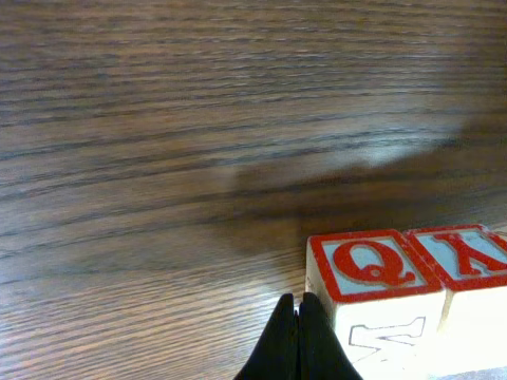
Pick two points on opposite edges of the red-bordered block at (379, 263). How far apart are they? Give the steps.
Physical span ≈ 2.9 cm
Endpoints: (319, 271), (422, 259)
Span in pixels = √((422 − 319)² + (271 − 259)²) = 104 px
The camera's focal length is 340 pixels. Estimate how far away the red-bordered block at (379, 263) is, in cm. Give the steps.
Distance = focal length × physical span / span in pixels = 340 × 2.9 / 104 = 9.5 cm
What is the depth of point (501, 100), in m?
0.114
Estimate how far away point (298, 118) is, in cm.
8.9
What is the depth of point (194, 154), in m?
0.082
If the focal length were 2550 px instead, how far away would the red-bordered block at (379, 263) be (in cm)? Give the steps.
Distance = focal length × physical span / span in pixels = 2550 × 2.9 / 104 = 71.1 cm
